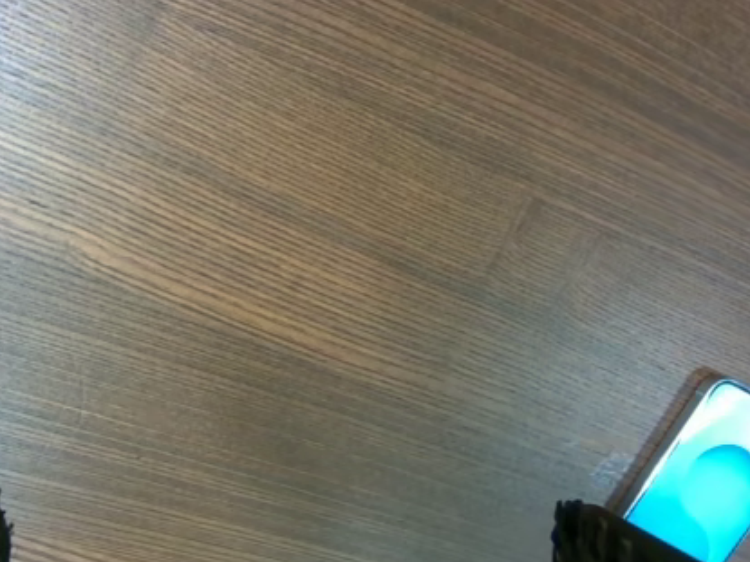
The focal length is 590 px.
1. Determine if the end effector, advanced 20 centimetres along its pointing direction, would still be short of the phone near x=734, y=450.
no
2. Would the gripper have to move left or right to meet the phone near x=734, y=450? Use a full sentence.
To line up with the phone near x=734, y=450, the gripper must shift right.
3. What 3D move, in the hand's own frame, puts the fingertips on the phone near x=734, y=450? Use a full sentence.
In the end effector's own frame, reaching the phone near x=734, y=450 takes a move of 21.8 centimetres to the right, 10.9 centimetres down and 15.8 centimetres forward.
